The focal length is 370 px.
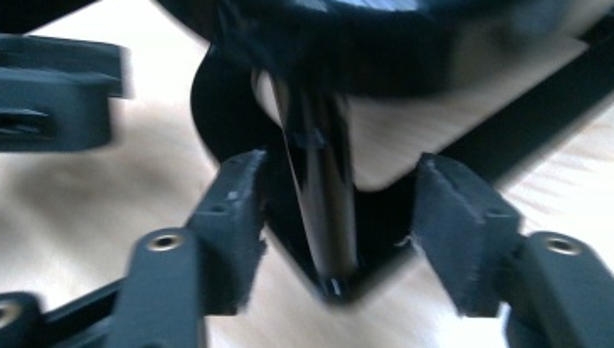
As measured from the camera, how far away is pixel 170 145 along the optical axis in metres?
0.210

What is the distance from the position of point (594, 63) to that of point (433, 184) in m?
0.180

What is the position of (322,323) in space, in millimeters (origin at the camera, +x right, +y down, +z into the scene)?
(5, 53, 129)

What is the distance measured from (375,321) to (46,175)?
0.196m

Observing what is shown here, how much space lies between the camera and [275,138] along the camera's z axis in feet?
0.614

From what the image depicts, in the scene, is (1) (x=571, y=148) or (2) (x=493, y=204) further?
(1) (x=571, y=148)

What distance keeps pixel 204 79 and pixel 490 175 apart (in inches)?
7.09

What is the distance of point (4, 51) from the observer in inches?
5.69

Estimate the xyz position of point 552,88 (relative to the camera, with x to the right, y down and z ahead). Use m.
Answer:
(0.129, -0.045, 0.188)

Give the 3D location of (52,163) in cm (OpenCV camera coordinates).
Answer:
(-14.9, -0.6, 21.3)

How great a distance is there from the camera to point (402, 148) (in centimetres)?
18.2

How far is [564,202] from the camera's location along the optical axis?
0.148 metres

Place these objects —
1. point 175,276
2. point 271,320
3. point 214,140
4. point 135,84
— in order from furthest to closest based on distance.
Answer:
point 135,84
point 214,140
point 271,320
point 175,276

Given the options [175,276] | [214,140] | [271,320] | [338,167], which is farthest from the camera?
[214,140]

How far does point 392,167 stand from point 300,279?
71 mm

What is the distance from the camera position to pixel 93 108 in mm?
95

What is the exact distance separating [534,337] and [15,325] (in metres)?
0.080

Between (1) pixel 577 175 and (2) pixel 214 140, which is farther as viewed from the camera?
(2) pixel 214 140

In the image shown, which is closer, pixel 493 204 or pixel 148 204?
pixel 493 204

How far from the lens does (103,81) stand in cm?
9.5

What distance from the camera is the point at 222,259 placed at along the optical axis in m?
0.074

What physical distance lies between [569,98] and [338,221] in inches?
6.40

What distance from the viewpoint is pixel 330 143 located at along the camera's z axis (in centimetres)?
7.8
